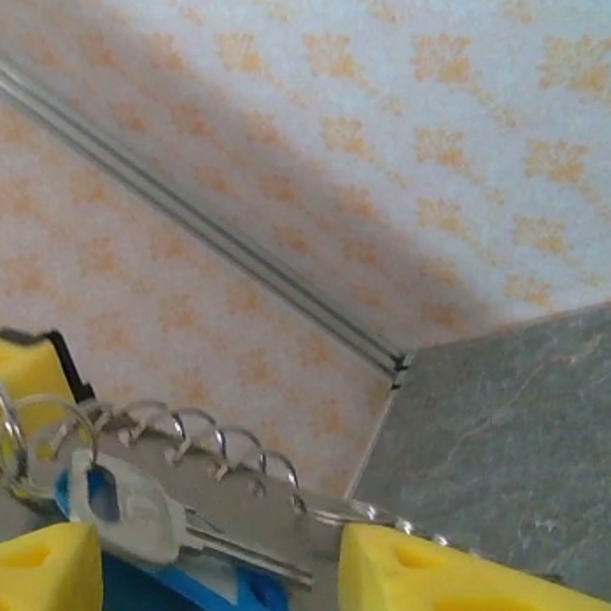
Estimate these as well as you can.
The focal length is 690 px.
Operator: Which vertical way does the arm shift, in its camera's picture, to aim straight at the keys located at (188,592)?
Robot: Down
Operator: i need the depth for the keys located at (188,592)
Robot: ~12.8 centimeters
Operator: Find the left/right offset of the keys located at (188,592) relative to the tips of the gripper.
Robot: Left: 0.6 centimeters
